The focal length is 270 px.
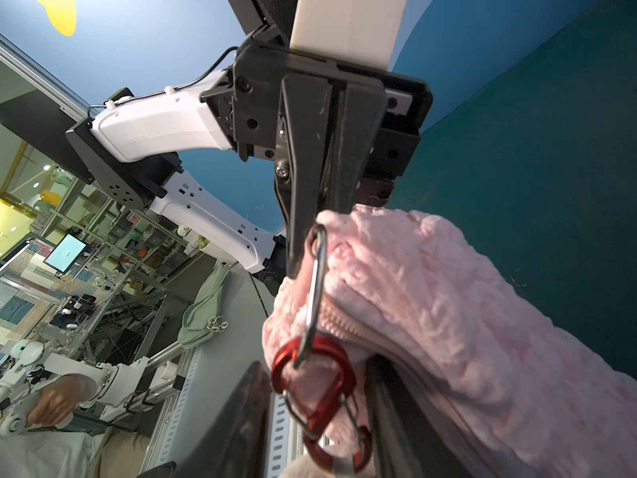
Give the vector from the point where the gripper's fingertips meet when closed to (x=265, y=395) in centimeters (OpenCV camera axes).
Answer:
(-1.6, 0.3, -0.3)

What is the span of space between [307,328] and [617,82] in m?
0.587

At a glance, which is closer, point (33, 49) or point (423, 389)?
point (423, 389)

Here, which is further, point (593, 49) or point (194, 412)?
point (194, 412)

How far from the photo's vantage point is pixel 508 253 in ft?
1.206

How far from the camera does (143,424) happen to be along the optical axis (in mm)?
814

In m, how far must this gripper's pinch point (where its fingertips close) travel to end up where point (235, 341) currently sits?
0.678

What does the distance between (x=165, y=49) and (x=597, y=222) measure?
80.5cm

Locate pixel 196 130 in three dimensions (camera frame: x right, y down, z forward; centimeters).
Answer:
(-14.1, -11.7, 29.9)

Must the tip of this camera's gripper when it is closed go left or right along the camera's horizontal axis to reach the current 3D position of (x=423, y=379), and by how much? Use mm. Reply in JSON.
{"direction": "right", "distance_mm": 31}

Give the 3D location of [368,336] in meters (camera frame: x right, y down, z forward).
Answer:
(0.013, 0.025, 0.075)

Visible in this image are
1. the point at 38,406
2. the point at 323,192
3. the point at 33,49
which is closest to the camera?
the point at 323,192

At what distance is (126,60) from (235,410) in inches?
31.11

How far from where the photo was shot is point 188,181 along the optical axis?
0.402 metres

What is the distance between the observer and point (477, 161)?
492mm

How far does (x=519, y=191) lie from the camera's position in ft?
1.324

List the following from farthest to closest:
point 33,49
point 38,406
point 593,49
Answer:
point 38,406
point 33,49
point 593,49

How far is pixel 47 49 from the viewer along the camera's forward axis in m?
0.574

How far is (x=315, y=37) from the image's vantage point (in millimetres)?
119

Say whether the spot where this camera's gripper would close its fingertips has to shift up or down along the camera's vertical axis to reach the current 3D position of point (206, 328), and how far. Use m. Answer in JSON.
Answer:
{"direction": "down", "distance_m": 0.199}

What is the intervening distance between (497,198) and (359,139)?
40.4cm

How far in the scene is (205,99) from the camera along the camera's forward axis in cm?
26.2

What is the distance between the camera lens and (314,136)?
11.4 cm

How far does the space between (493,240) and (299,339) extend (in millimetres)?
403

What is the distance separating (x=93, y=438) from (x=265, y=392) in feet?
3.613

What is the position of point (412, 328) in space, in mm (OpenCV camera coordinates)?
(25, 22, 74)

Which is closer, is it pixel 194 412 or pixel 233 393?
pixel 233 393
